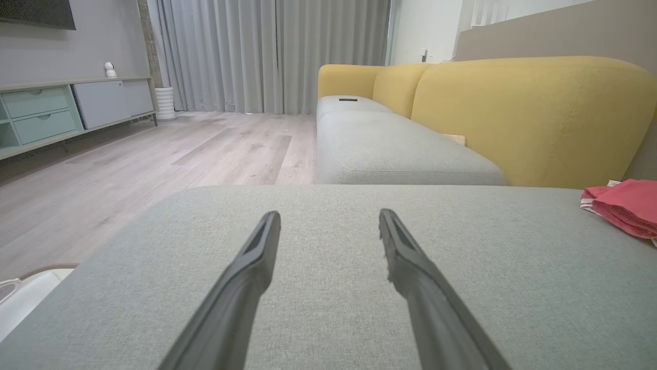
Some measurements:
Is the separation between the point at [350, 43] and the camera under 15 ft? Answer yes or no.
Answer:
Yes.
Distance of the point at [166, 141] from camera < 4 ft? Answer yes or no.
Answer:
No.
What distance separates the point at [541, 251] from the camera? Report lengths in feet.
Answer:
1.1 ft.
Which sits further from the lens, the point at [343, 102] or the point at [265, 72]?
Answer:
The point at [265, 72].
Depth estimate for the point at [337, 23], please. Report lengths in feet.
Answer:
10.9 ft.
